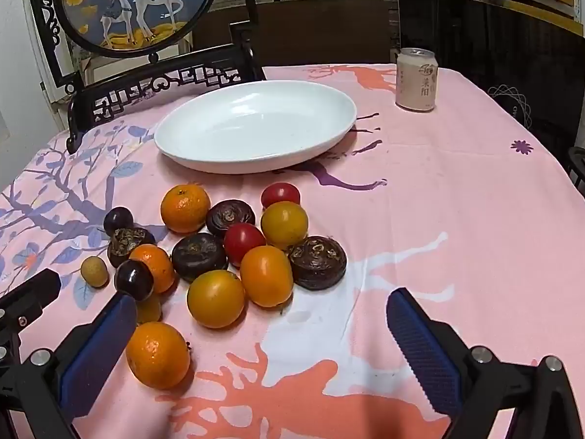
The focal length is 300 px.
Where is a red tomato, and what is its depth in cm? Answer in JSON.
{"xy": [241, 237], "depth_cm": 21.6}
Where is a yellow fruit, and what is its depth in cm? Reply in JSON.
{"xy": [217, 294], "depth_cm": 17.4}
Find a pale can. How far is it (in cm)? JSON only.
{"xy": [417, 67], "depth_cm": 35.3}
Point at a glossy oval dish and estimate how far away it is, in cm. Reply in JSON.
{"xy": [255, 126], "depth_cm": 39.3}
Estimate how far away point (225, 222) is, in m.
0.241
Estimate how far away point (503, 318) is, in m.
0.147
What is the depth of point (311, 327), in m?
0.178
